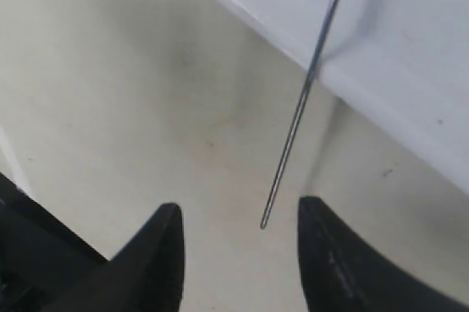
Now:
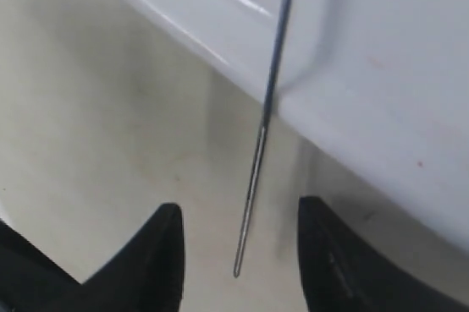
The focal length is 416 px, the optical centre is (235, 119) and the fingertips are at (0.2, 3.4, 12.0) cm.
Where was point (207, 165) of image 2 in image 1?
[244, 130]
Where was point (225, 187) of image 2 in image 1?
[258, 149]
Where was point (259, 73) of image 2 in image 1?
[306, 43]
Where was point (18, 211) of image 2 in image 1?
[41, 182]
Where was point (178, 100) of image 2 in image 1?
[222, 69]
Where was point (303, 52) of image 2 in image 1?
[346, 25]
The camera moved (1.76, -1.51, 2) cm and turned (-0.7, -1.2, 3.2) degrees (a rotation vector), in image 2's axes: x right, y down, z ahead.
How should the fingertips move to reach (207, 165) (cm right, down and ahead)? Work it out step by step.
Same point in image 1: (244, 130)
Lens distortion: small
With the camera's turn undone = (244, 130) rotated by (0.7, 1.2, -3.2) degrees = (253, 124)
Shift in x = 253 - 207 = 46 px
Pixels from centre = 253 - 235 = 18 px
Depth = (focal length * move right - pixels from centre * move ahead) / shift = (416 * 1.76 - 18 * 2) / 46 = (732.16 - 36) / 46 = 696.16 / 46 = 15.1 cm
Right of the camera = (x - centre x) * depth / focal length = (207 - 235) * 15.1 / 416 = -1.0 cm
Down from the camera = (y - centre y) * depth / focal length = (165 - 119) * 15.1 / 416 = 1.7 cm
Offset = (right, down, depth) - fingertips = (-1.0, 1.7, 15.1) - (0.2, 3.4, 12.0) = (-1.2, -1.7, 3.1) cm
If I closed now, would that point be between the fingertips? no
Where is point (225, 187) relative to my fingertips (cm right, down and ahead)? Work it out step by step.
Same point in image 1: (258, 149)
Lens distortion: small
With the camera's turn undone = (258, 149) rotated by (0.7, 1.2, -3.2) degrees = (268, 142)
Shift in y = 142 - 187 = -45 px
Pixels from centre = 142 - 119 = 23 px
Depth = (focal length * move down - pixels from centre * move ahead) / shift = (416 * (-1.51) - 23 * 2) / (-45) = (-628.16 - 46) / (-45) = -674.16 / (-45) = 15.0 cm
Right of the camera = (x - centre x) * depth / focal length = (225 - 235) * 15.0 / 416 = -0.4 cm
Down from the camera = (y - centre y) * depth / focal length = (187 - 119) * 15.0 / 416 = 2.5 cm
Offset = (right, down, depth) - fingertips = (-0.4, 2.5, 15.0) - (0.2, 3.4, 12.0) = (-0.6, -0.9, 3.0) cm
If I closed now, would that point be between the fingertips? no
